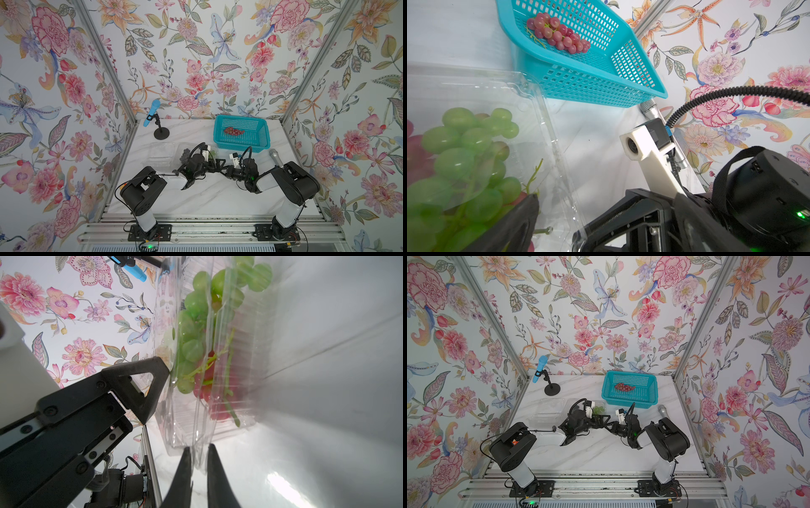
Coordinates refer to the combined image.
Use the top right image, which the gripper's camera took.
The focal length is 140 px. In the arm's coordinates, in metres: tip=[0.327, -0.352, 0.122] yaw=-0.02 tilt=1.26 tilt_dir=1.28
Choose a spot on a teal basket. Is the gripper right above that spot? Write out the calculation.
Teal basket: pixel (594, 82)
Spot straight below the gripper: (544, 221)
Error right in the picture ≈ 0.001 m
Error up in the picture ≈ 0.160 m
Picture right, in the arm's axes = (cos(yaw), sin(yaw)) = (cos(-0.02), sin(-0.02)) = (1.000, -0.020)
Picture up, in the arm's axes = (-sin(yaw), cos(yaw)) = (0.020, 1.000)
Move = error right × picture right + error up × picture up = 0.001 × (1.000, -0.020) + 0.160 × (0.020, 1.000) = (0.004, 0.160) m
New position = tip + move = (0.327, -0.352) + (0.004, 0.160) = (0.331, -0.192) m
Length of the move = √(0.004² + 0.160²) = 0.160 m
Lined up (within 0.02 m)? 0.160 ≥ 0.02, so no
